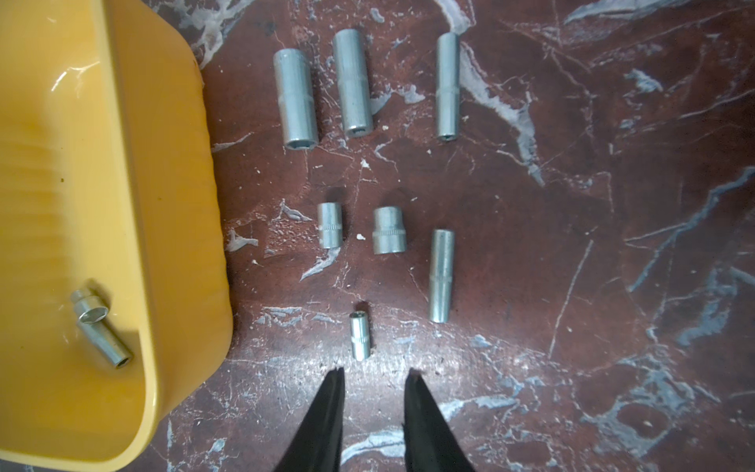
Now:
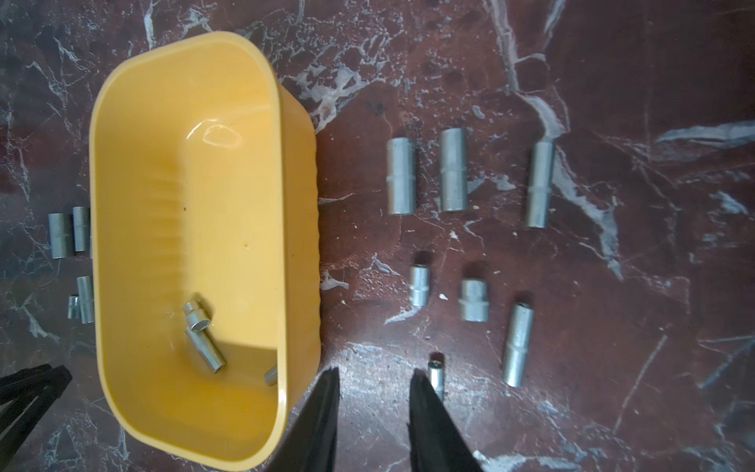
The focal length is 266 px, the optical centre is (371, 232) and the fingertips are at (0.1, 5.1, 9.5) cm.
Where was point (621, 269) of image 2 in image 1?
[542, 173]
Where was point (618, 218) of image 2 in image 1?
[534, 115]
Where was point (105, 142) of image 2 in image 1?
out of view
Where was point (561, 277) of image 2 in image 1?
[481, 193]
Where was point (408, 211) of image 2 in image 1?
[307, 138]
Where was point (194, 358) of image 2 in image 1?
[91, 354]
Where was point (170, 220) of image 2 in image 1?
[43, 194]
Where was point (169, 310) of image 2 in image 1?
[52, 301]
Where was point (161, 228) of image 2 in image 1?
[29, 203]
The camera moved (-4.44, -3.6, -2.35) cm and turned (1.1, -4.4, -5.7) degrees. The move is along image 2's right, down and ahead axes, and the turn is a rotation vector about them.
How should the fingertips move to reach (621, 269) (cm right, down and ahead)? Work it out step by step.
In image 1: (542, 173)
Lens distortion: small, but non-square pixels can throw off triangulation
Depth ≈ 15.3 cm
Right of the camera ≈ 14.5 cm
Down from the camera ≈ 2.0 cm
From the fingertips = (right, down, depth) - fingertips = (14.5, 2.0, 15.3) - (0.1, 5.1, 9.5) = (14.4, -3.1, 5.8) cm
Would the fingertips close on that exact spot? no
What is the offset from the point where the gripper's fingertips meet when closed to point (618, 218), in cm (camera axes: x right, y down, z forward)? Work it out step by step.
In image 1: (534, 115)
Lens distortion: small, but non-square pixels can throw off triangulation
Depth ≈ 15.3 cm
Right of the camera = (x - centre x) * depth / focal length = (618 - 371) * 15.3 / 266 = 14.2 cm
Down from the camera = (y - centre y) * depth / focal length = (218 - 232) * 15.3 / 266 = -0.8 cm
From the fingertips = (right, down, depth) - fingertips = (14.2, -0.8, 15.3) - (0.1, 5.1, 9.5) = (14.1, -5.9, 5.8) cm
Would the fingertips close on that exact spot? no
